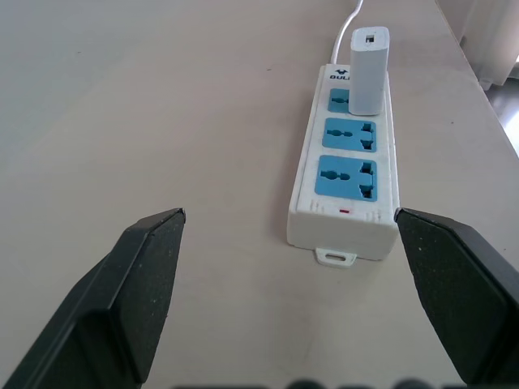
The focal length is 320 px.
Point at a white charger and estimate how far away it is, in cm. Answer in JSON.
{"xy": [368, 71], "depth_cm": 19.2}
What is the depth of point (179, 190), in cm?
22.0
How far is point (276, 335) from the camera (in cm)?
15.3
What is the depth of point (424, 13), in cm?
43.1
